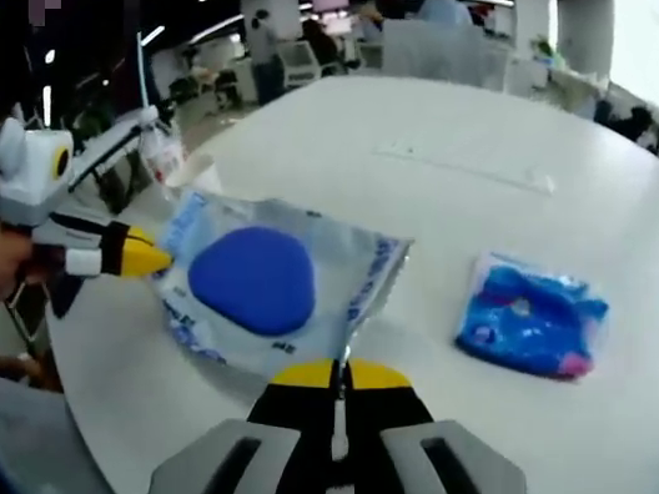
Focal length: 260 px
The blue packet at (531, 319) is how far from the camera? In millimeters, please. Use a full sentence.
Measured from the camera, the blue packet at (531, 319) is 162 millimeters away.
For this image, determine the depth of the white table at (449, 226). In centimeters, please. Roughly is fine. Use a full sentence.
The distance from the camera to the white table at (449, 226) is 27 centimeters.
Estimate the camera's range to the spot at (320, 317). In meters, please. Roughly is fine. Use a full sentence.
The range from the camera to the spot at (320, 317) is 0.15 meters.
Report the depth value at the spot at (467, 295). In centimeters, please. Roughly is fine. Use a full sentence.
The estimated depth of the spot at (467, 295) from the camera is 21 centimeters.
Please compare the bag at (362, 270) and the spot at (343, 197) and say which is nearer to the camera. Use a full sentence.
Out of the bag at (362, 270) and the spot at (343, 197), closest to the camera is the bag at (362, 270).
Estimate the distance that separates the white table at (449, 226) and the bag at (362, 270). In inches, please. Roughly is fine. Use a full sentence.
The white table at (449, 226) and the bag at (362, 270) are 6 inches apart.
